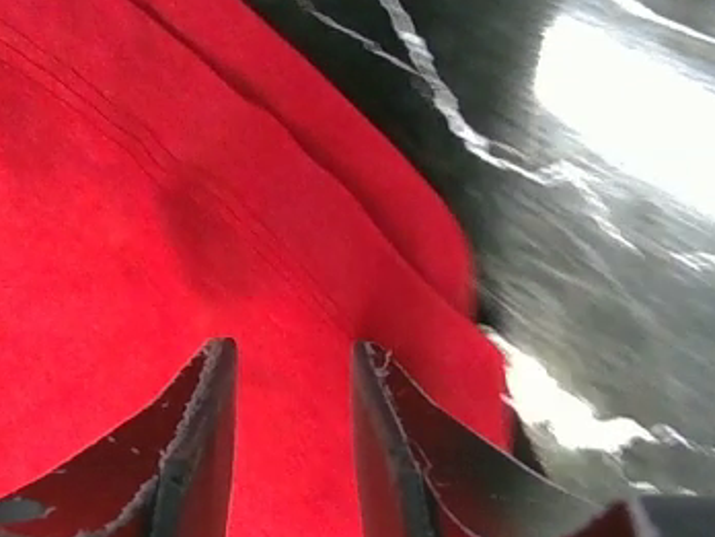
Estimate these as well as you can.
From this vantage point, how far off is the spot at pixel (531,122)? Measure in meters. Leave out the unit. 0.142
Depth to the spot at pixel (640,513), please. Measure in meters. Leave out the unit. 0.035
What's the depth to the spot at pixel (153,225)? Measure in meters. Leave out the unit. 0.154
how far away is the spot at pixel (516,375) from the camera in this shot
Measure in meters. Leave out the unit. 0.166
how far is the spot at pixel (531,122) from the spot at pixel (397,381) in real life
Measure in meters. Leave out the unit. 0.053
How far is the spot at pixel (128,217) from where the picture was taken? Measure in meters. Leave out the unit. 0.154
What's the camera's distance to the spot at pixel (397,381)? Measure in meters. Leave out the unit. 0.122
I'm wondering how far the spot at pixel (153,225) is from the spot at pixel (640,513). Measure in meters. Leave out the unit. 0.131
